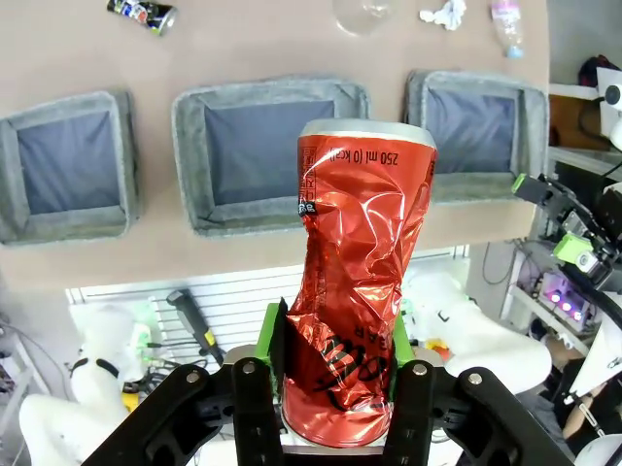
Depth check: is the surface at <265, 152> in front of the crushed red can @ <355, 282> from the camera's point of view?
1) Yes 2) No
2
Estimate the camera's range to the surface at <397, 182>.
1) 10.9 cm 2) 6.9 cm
1
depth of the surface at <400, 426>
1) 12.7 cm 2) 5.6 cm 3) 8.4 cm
3
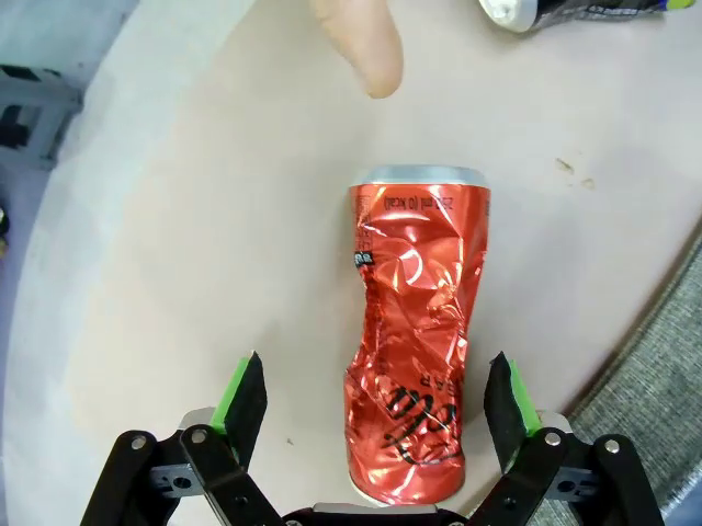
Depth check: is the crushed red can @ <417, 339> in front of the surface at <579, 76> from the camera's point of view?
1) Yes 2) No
1
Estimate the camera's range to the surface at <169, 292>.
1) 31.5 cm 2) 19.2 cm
2
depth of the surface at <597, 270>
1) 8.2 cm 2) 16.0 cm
2
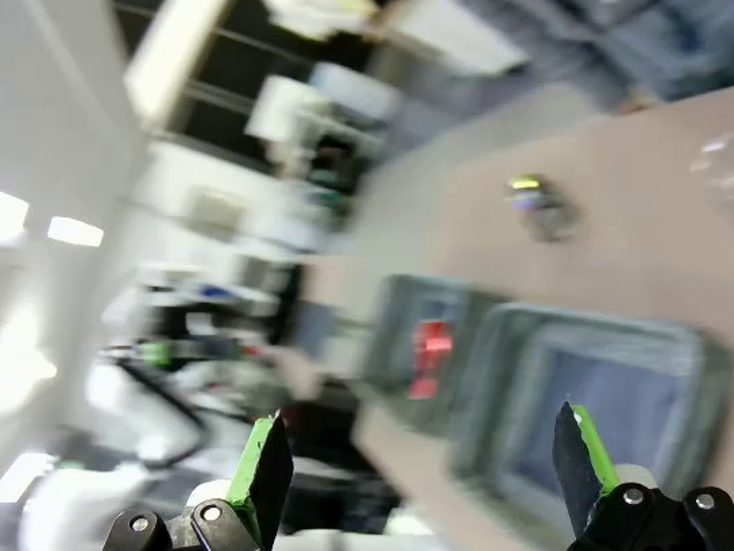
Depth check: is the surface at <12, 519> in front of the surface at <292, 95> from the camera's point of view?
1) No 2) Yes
2
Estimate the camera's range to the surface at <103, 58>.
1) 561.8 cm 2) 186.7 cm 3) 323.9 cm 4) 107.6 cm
3
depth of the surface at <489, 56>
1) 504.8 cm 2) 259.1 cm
2
